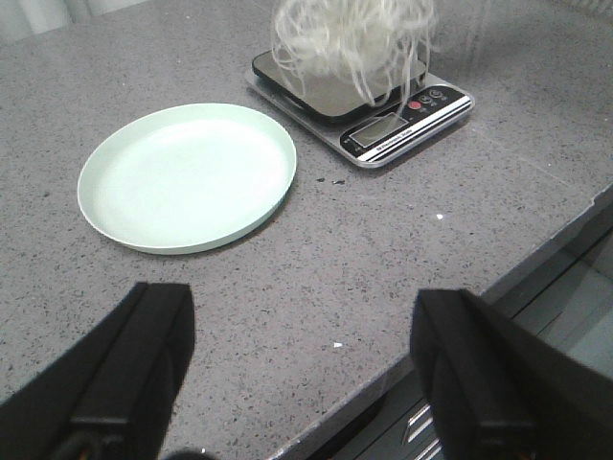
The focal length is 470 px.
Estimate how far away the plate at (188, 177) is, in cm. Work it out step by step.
Physical size ~ 17.9 cm
Edges: (79, 200), (295, 157)
Size in the image = sqrt((295 - 79)**2 + (200 - 157)**2) = 220 px
Depth = focal length * physical size / size in the image = 470 * 17.9 / 220 = 38.2 cm
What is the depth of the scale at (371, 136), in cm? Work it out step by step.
Physical size ~ 17.6 cm
Edges: (276, 107), (461, 117)
Size in the image = sqrt((461 - 276)**2 + (117 - 107)**2) = 185 px
Depth = focal length * physical size / size in the image = 470 * 17.6 / 185 = 44.7 cm
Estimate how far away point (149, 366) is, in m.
0.081
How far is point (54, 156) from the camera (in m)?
0.457
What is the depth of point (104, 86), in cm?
54.5
